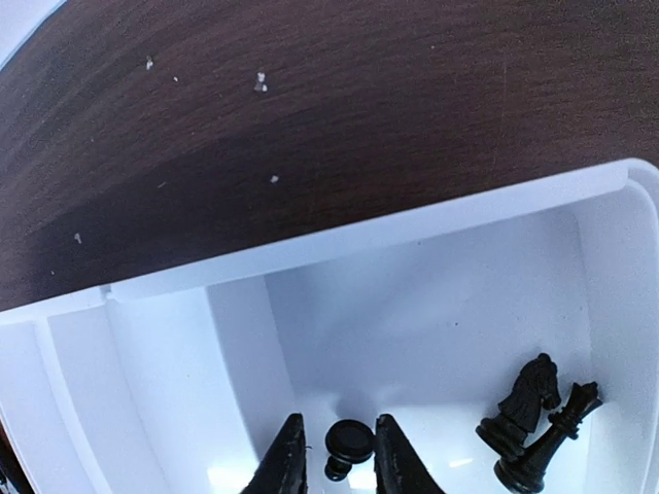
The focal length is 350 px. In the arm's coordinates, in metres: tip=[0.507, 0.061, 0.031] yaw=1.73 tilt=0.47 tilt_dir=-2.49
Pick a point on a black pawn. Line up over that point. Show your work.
Black pawn: at (348, 439)
Where the gripper would land: (344, 423)
Error right in the picture: about 0.001 m
Error up in the picture: about -0.005 m
Picture right, in the arm's axes = (cos(yaw), sin(yaw)) = (cos(1.73), sin(1.73)) = (-0.159, 0.987)
Picture up, in the arm's axes = (-sin(yaw), cos(yaw)) = (-0.987, -0.159)
Move = error right * picture right + error up * picture up = 0.001 * (-0.159, 0.987) + (-0.005) * (-0.987, -0.159) = (0.005, 0.002) m
New position = tip + move = (0.507, 0.061) + (0.005, 0.002) = (0.512, 0.063) m
Distance to move = sqrt(0.005^2 + 0.002^2) = 0.005 m
Lined up before the move (within 0.02 m)? 0.005 < 0.02, so yes
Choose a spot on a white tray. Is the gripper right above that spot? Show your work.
White tray: at (154, 383)
Where the gripper would land: (344, 423)
Error right in the picture: about -0.080 m
Error up in the picture: about -0.001 m
Picture right, in the arm's axes = (cos(yaw), sin(yaw)) = (cos(1.73), sin(1.73)) = (-0.159, 0.987)
Picture up, in the arm's axes = (-sin(yaw), cos(yaw)) = (-0.987, -0.159)
Move = error right * picture right + error up * picture up = -0.080 * (-0.159, 0.987) + (-0.001) * (-0.987, -0.159) = (0.014, -0.079) m
New position = tip + move = (0.507, 0.061) + (0.014, -0.079) = (0.521, -0.018) m
Distance to move = sqrt(0.014^2 + (-0.079)^2) = 0.080 m
Lined up (within 0.02 m)? 0.080 >= 0.02, so no
